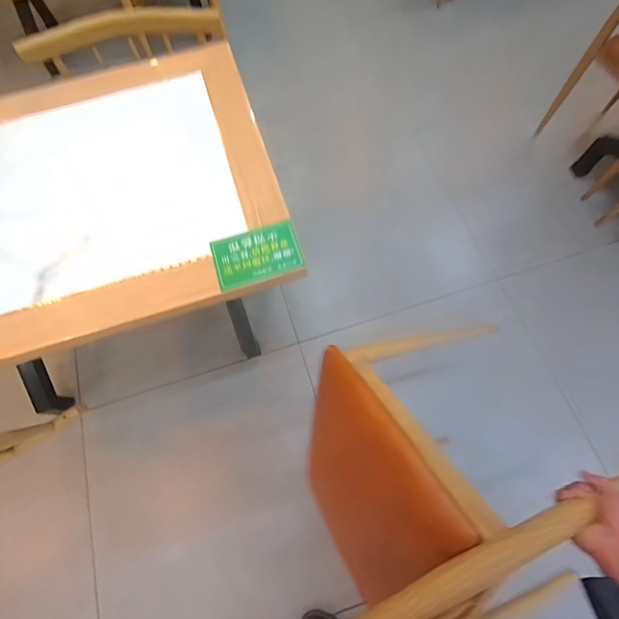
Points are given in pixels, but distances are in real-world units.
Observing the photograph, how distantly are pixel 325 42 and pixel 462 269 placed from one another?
133.1 cm

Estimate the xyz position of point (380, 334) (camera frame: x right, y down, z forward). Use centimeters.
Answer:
(42.3, 14.9, 215.7)

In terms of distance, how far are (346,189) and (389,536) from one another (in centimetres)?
169.3

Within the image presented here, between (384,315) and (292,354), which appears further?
(384,315)

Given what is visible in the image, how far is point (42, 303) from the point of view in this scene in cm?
59.0

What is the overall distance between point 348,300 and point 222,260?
1591 mm

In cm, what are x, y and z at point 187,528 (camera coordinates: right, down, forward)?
(-39.5, 70.9, 117.5)

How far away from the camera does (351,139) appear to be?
1870 mm

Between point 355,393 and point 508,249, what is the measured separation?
1.317m

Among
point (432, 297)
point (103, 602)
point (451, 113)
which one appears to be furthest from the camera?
point (432, 297)

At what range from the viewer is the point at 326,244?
210.7 centimetres

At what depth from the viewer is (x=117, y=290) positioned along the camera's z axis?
660 millimetres

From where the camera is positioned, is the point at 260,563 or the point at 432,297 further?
the point at 432,297

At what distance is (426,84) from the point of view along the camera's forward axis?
5.826 ft

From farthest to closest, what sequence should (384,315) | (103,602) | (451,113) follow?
(384,315)
(451,113)
(103,602)

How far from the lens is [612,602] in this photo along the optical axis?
15.76 inches

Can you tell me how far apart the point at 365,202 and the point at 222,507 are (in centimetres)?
154.6

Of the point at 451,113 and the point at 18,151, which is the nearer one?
the point at 18,151

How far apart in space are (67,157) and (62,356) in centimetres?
71.4

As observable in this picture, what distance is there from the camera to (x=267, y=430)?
1218 mm

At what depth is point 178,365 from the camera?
4.076 feet

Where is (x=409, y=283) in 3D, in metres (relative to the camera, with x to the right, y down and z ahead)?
(0.538, -0.138, 1.949)

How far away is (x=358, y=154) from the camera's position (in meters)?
1.882
